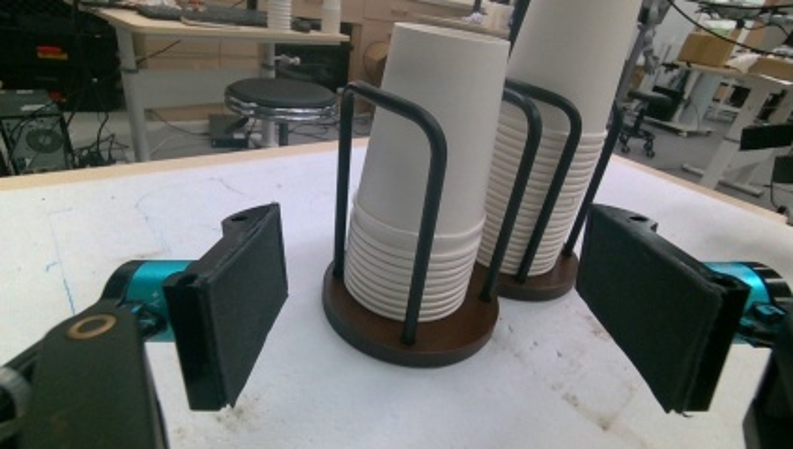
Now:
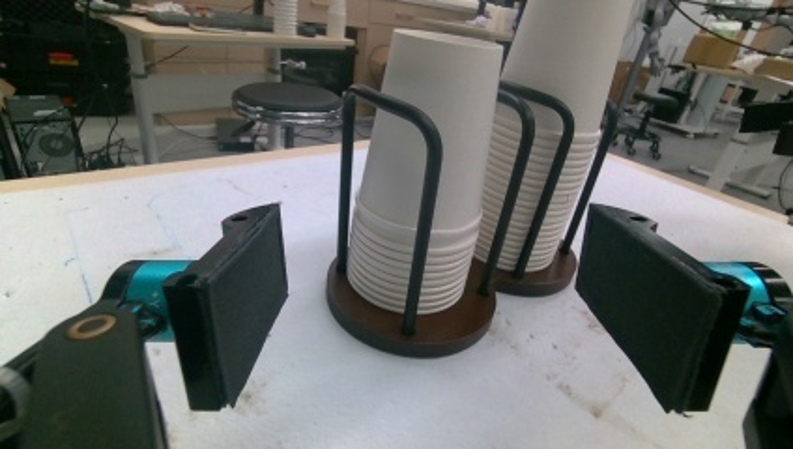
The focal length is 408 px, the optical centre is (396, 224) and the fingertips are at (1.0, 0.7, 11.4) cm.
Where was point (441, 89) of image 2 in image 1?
[444, 86]
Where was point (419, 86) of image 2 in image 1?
[422, 83]
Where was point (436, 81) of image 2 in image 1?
[440, 77]
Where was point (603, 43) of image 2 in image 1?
[611, 42]
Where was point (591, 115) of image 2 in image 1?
[598, 114]
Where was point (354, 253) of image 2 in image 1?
[351, 258]
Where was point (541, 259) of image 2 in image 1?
[544, 262]
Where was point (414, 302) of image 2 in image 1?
[415, 309]
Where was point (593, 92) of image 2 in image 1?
[600, 92]
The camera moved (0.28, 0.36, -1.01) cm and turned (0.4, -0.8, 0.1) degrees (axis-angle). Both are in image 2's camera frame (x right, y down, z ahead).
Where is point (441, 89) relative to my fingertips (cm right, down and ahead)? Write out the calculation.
Match in image 1: (444, 86)
Lens distortion: small
With the camera's turn undone = (444, 86) rotated by (-0.4, 0.8, -0.1) degrees = (449, 89)
Parallax in x = 449 − 441 = 8 px, too small to triangulate
Estimated depth ≈ 18.2 cm
Right of the camera = (x − centre x) × depth ÷ focal length = (441 − 396) × 18.2 ÷ 408 = 2.0 cm
Down from the camera = (y − centre y) × depth ÷ focal length = (89 − 224) × 18.2 ÷ 408 = -6.0 cm
From the fingertips = (right, down, depth) − fingertips = (2.0, -6.0, 18.2) − (1.0, 0.7, 11.4) = (1.0, -6.7, 6.8) cm
Between the fingers? no
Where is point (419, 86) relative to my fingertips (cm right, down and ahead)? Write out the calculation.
Match in image 1: (422, 83)
Lens distortion: small
With the camera's turn undone = (422, 83) rotated by (-0.4, 0.8, -0.1) degrees = (427, 86)
Parallax in x = 427 − 419 = 8 px, too small to triangulate
Estimated depth ≈ 18.4 cm
Right of the camera = (x − centre x) × depth ÷ focal length = (419 − 396) × 18.4 ÷ 408 = 1.0 cm
Down from the camera = (y − centre y) × depth ÷ focal length = (86 − 224) × 18.4 ÷ 408 = -6.2 cm
From the fingertips = (right, down, depth) − fingertips = (1.0, -6.2, 18.4) − (1.0, 0.7, 11.4) = (0.0, -6.9, 7.0) cm
Between the fingers? no
